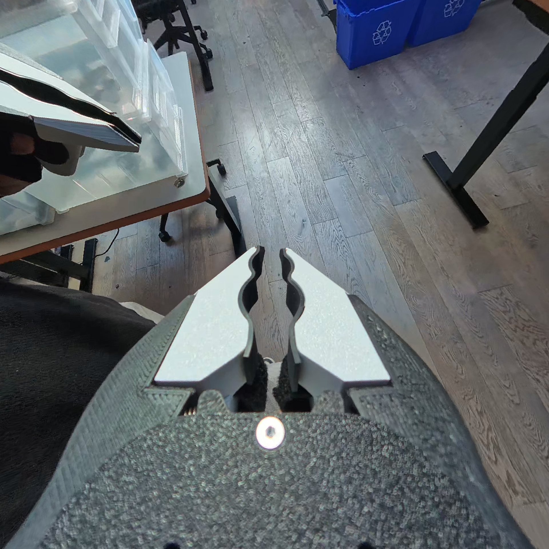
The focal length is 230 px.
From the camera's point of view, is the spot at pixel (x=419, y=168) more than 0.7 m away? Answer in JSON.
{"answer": true}

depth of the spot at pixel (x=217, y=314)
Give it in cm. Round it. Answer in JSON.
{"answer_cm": 9}

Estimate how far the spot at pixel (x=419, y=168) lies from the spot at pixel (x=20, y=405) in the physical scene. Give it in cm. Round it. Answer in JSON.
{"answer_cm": 183}

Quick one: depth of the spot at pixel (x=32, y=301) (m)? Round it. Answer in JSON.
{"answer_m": 0.23}

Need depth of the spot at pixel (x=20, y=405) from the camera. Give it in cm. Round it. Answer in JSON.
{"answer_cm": 15}

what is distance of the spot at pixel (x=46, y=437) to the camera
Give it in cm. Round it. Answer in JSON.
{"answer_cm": 15}

